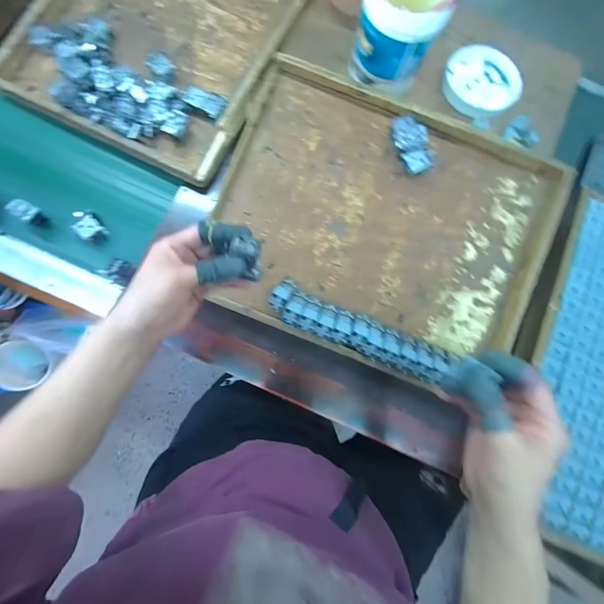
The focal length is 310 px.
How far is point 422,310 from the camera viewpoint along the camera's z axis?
1.599ft

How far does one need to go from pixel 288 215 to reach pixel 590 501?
57.5cm

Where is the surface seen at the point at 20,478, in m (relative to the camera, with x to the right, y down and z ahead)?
(-0.234, 0.147, 0.259)

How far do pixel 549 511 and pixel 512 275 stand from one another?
325 mm

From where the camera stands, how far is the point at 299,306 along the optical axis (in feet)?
1.433

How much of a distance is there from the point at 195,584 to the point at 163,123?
1.827ft

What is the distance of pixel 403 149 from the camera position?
1.531 ft

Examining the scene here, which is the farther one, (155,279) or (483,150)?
(483,150)

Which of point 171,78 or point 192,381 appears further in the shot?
point 192,381

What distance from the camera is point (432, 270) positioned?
0.489 meters

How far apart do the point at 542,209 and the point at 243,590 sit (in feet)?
1.966

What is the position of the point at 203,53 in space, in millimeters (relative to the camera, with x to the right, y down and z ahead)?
(-170, -427, 533)

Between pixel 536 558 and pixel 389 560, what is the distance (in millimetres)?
176

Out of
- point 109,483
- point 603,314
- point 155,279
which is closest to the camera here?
point 155,279

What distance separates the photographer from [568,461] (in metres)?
0.419

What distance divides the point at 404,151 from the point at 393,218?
3.87 inches

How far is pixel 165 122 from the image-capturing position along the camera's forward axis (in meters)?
0.483

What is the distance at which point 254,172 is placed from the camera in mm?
495

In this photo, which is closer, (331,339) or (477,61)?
(331,339)

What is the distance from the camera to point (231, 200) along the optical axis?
19.39 inches

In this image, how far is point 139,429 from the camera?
1093 millimetres

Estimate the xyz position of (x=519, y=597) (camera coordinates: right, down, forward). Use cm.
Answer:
(18.2, 24.8, 26.1)

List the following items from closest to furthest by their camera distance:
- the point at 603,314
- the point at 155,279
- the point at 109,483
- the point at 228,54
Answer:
1. the point at 155,279
2. the point at 603,314
3. the point at 228,54
4. the point at 109,483
